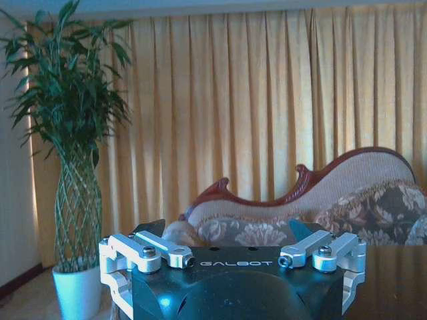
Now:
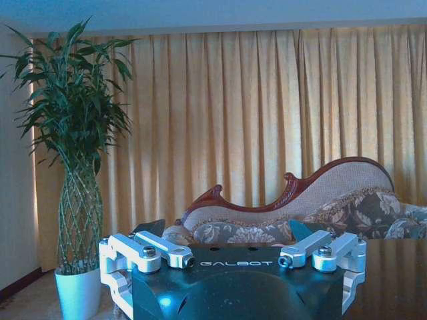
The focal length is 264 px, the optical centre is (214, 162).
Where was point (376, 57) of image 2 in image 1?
[396, 38]
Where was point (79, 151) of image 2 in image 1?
[75, 142]
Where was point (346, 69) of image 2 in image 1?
[362, 52]
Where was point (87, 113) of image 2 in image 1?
[83, 101]
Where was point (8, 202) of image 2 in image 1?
[4, 196]
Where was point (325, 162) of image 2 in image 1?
[339, 153]
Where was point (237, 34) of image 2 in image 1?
[244, 15]
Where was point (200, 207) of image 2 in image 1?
[205, 201]
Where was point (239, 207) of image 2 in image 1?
[247, 202]
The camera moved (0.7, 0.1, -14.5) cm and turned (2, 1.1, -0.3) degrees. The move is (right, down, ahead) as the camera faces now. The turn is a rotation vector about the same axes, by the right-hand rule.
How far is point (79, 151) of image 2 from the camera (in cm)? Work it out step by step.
Match in image 1: (75, 142)
Lens distortion: small
Corrected for the turn = (75, 142) rotated by (-2, -1.1, 0.3) degrees = (69, 150)
Shift in x = 69 − 79 = -10 px
Pixels from centre = 69 − 214 = -145 px
Depth = (focal length × move right − pixels from centre × move ahead) / shift = (264 × 0.7 − (-145) × (-14.5)) / (-10) = (184.8 − 2102.5) / (-10) = -1917.7 / (-10) = 191.8 cm
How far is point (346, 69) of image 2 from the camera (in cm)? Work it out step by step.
Match in image 1: (362, 52)
Lens distortion: small
Corrected for the turn = (362, 52) rotated by (-2, -1.1, 0.3) degrees = (354, 64)
Shift in x = 354 − 346 = 8 px, too small to triangulate
Depth ≈ 261.5 cm
